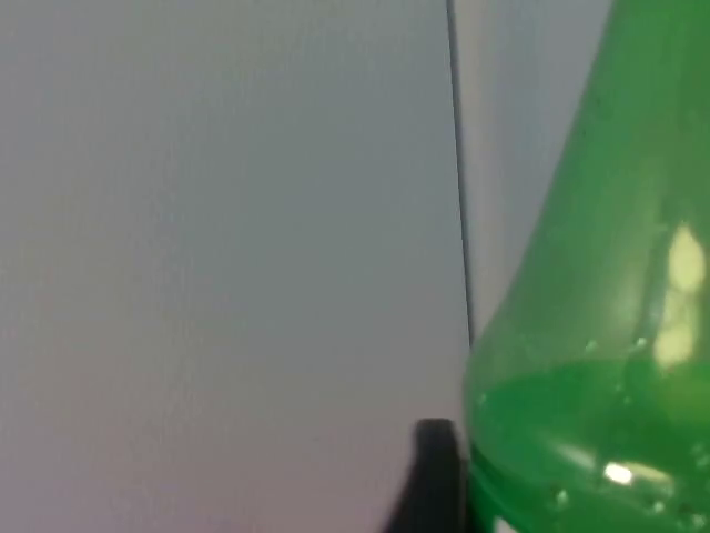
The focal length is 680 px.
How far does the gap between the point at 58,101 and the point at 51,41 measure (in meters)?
0.015

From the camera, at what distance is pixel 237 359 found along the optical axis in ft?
0.735

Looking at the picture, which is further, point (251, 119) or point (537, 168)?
point (537, 168)

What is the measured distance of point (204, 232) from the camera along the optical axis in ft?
0.686

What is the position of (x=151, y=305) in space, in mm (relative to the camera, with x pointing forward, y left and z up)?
(208, 63, -8)

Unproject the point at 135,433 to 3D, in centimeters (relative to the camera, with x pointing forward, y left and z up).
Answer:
(21.6, 7.1, -4.9)

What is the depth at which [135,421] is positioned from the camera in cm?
21.5

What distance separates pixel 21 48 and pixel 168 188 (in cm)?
5.1

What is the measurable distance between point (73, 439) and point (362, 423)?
0.097m

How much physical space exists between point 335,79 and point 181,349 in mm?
97

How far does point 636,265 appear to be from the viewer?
0.838ft

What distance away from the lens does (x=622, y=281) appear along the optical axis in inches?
10.06

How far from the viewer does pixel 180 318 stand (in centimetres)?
21.3

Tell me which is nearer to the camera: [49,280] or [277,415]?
[49,280]

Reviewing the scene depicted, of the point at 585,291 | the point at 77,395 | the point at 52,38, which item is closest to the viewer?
the point at 52,38

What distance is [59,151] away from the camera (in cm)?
18.7

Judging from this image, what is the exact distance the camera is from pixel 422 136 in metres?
0.230

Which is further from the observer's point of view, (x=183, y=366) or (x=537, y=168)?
(x=537, y=168)

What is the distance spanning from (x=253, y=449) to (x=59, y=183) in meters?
0.107

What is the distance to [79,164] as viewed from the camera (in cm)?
19.0

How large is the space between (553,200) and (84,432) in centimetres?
17.7

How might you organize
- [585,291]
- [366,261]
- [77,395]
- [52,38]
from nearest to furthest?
[52,38] < [77,395] < [366,261] < [585,291]

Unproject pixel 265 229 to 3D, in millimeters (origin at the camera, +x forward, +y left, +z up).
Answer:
(216, 30, 16)
